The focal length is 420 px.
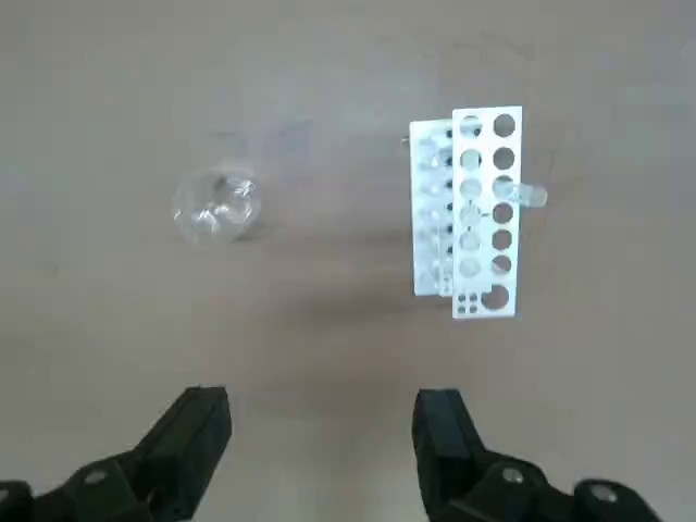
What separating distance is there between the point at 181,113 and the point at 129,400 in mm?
396

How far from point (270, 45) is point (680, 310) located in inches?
25.10

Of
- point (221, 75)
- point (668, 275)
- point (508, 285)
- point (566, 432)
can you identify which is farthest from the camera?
point (566, 432)

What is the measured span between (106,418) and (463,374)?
50.9 centimetres

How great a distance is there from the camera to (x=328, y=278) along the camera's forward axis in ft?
1.810

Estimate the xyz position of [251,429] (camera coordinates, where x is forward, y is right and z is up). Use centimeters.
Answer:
(59.8, -14.2, -23.4)

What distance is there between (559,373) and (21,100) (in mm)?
775

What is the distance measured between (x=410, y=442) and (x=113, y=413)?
42.5 centimetres

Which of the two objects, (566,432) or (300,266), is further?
(566,432)

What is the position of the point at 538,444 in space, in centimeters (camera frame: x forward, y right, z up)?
(61.5, 27.6, -26.3)

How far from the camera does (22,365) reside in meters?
0.571

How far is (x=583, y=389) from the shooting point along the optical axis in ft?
1.956

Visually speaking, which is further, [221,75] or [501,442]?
[501,442]

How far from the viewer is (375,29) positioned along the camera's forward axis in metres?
0.488

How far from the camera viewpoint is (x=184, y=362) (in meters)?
0.574

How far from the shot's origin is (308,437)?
23.76 inches

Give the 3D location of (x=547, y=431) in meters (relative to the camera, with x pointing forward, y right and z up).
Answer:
(0.610, 0.287, -0.242)

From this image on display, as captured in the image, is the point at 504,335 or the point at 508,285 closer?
the point at 508,285

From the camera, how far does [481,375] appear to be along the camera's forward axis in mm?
588

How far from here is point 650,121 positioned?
20.30 inches

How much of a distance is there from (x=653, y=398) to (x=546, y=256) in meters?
0.276

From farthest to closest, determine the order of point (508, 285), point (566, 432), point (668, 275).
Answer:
point (566, 432)
point (668, 275)
point (508, 285)

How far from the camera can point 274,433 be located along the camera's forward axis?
23.66 inches
